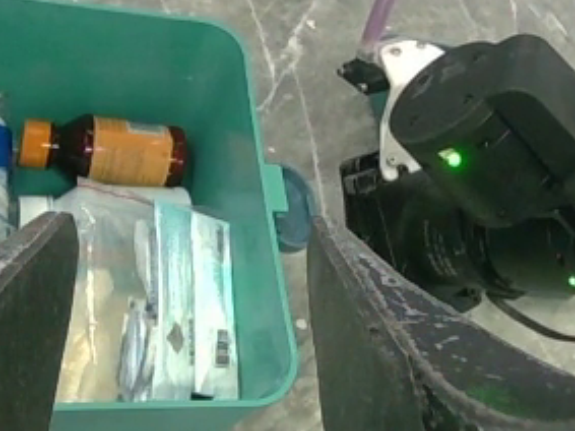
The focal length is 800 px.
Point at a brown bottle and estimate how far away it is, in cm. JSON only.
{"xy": [104, 149], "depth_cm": 47.5}
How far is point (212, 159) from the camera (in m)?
0.47
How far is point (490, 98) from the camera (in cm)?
30.8
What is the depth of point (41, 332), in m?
0.12
